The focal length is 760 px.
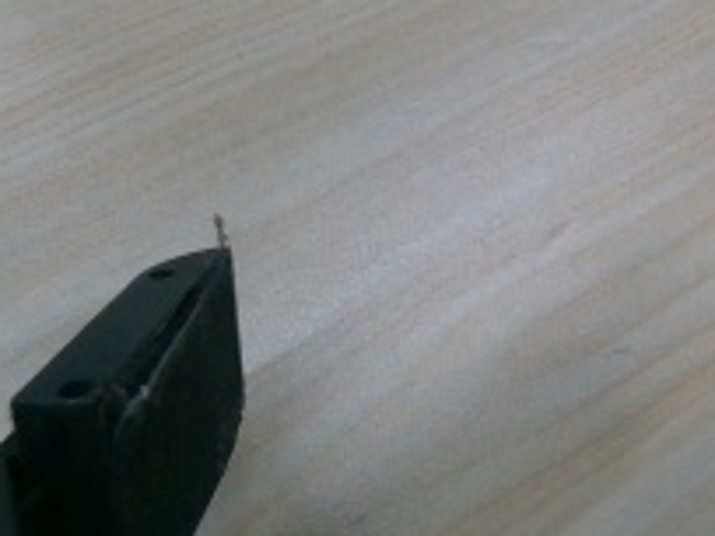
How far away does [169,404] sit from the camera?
2.98 inches

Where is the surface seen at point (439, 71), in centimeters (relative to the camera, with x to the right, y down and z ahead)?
(1.6, -3.8, 14.4)

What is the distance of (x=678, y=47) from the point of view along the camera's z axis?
0.15m

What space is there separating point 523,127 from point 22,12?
0.10 meters

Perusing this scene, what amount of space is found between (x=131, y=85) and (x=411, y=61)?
2.02 inches

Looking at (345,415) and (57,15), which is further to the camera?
(57,15)

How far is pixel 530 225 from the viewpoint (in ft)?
0.43

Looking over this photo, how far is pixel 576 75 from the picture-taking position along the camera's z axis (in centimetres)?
14.4

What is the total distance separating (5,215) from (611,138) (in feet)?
0.35

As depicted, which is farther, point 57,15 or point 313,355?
point 57,15

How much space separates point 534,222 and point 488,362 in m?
0.03

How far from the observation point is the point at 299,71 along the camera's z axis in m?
0.14

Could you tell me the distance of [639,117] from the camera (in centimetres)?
14.1

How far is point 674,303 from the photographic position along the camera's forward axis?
126mm

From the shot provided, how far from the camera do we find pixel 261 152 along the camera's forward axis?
0.14 meters

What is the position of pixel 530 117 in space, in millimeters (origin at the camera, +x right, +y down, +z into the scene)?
(33, -28, 140)

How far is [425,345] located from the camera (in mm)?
122

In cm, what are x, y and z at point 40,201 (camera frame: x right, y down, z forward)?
(-5.1, -1.1, 13.1)

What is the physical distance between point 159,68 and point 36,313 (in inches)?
1.93

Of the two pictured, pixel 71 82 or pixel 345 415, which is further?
pixel 71 82
